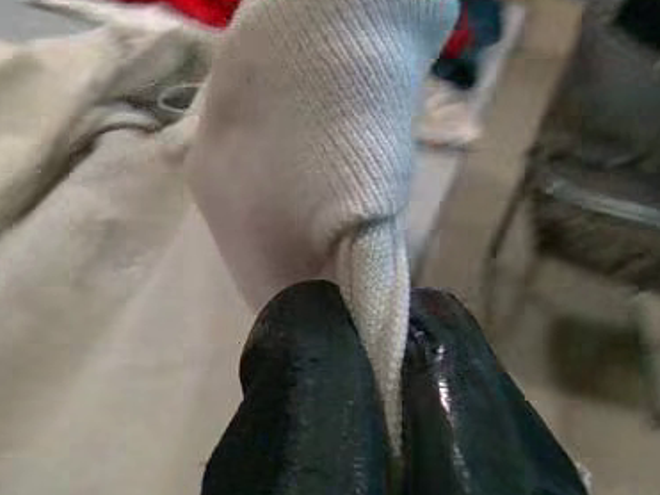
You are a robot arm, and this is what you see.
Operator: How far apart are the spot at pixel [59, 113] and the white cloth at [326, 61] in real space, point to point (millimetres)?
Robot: It comes to 393 millimetres.
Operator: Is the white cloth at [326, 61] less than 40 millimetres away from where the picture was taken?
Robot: No
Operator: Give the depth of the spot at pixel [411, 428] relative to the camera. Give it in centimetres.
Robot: About 6.7 centimetres.
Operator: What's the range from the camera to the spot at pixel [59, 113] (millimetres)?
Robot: Roughly 435 millimetres.
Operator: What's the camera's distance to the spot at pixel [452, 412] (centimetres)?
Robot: Maybe 6.5 centimetres.
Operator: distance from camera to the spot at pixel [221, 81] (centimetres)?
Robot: The camera is 10.0 centimetres from the spot at pixel [221, 81].
